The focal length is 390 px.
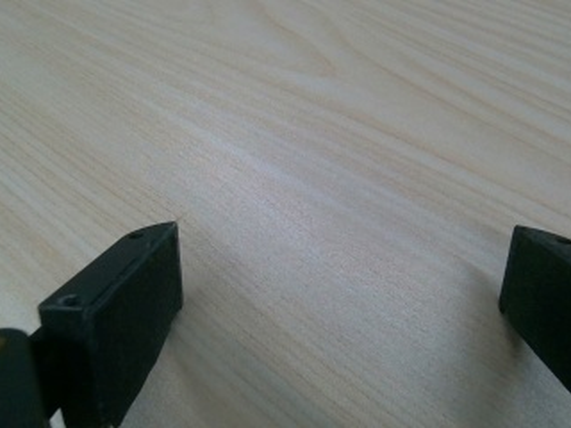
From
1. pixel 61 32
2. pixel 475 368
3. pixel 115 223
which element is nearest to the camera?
pixel 475 368

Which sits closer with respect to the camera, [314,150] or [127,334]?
[127,334]

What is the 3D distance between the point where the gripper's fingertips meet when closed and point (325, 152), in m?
0.029

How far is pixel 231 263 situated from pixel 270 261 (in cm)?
1.1

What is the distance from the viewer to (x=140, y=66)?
0.483 feet

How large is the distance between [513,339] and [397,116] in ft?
0.252

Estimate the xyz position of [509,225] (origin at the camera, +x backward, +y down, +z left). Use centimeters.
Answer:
(-11.0, 0.3, -6.5)

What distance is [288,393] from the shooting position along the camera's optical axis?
0.091 meters

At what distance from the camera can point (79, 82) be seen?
145 millimetres

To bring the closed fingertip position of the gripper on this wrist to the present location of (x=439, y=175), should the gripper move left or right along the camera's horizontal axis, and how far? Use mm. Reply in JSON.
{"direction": "right", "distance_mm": 34}

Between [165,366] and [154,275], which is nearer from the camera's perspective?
[154,275]

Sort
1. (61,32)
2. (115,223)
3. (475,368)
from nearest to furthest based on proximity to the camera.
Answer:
(475,368)
(115,223)
(61,32)

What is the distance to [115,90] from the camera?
0.465 feet

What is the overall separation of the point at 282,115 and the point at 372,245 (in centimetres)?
5.5

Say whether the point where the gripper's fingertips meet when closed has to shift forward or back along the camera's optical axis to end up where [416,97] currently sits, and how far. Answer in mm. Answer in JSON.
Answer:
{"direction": "forward", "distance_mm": 23}

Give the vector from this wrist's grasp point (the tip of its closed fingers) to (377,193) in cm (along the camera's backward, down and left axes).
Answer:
(-0.5, -1.3, -1.4)

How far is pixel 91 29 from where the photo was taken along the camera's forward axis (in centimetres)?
15.9

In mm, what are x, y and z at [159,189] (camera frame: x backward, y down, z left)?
(-121, -7, 38)

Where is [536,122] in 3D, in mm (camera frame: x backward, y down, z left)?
(-127, -31, -85)

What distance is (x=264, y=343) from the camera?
0.319ft

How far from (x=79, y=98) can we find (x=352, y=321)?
4.76 inches

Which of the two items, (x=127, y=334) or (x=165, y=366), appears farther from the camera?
(x=165, y=366)

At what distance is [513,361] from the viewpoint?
0.302 ft

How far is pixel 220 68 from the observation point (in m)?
0.146

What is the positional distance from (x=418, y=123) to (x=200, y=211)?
0.077 m

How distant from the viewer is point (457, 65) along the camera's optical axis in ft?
0.467

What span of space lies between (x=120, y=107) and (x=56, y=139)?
2.3cm
